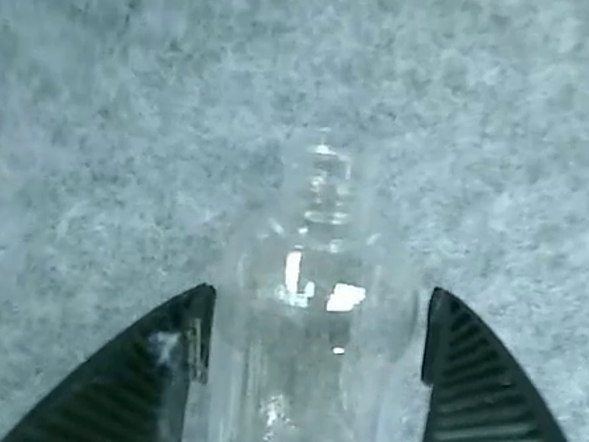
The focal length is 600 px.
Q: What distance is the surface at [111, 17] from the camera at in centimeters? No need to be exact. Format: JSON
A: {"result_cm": 12}
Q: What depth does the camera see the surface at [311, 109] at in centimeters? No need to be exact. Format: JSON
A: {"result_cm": 13}
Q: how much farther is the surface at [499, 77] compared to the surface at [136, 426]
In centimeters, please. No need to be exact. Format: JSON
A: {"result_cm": 3}
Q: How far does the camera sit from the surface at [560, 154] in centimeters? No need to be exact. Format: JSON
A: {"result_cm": 13}
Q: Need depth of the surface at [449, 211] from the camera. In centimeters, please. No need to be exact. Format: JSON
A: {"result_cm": 14}
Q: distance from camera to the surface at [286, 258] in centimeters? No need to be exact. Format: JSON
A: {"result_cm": 13}
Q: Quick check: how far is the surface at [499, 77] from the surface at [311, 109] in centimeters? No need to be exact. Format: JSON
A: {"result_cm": 4}
